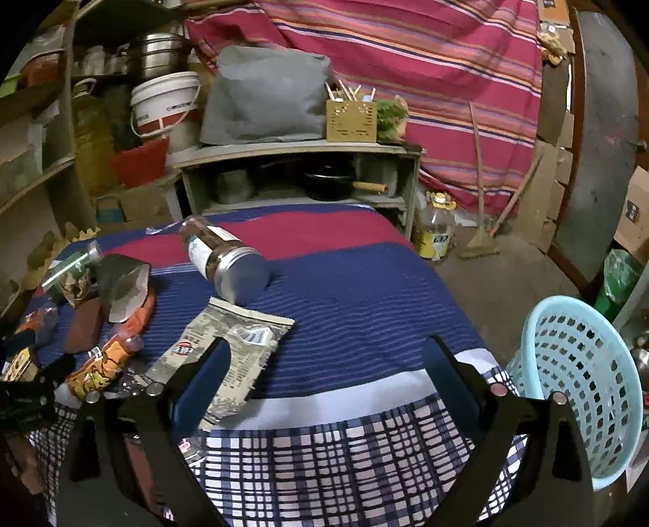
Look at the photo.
Input: What distance separates the spot at <422, 444> from the camera in cm?
Output: ~12.6 cm.
Input: Quick one: depth of the spot at <222, 248> in cm?
Output: ~23.1 cm.
Input: the spot at <174, 145> vs the spot at <261, 233>, which is further away
Output: The spot at <174, 145>.
Input: The spot at <321, 207>: less than 21 cm from camera?
Output: No.
